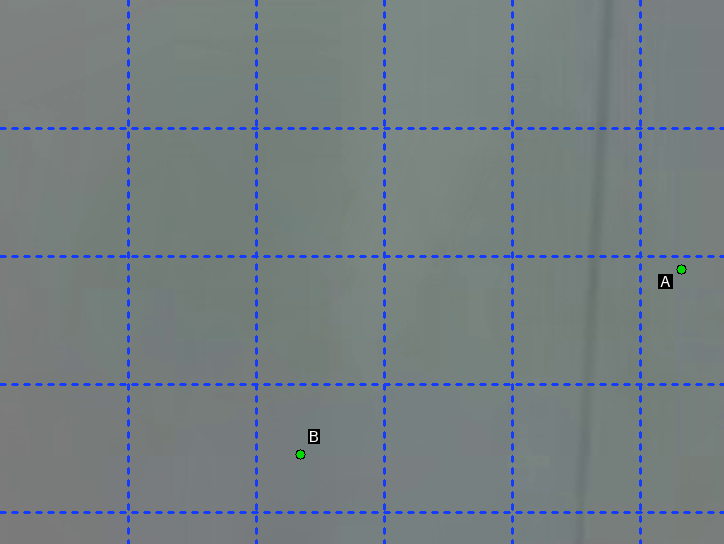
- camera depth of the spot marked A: 0.78 meters
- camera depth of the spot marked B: 0.63 meters
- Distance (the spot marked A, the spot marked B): 0.25 meters
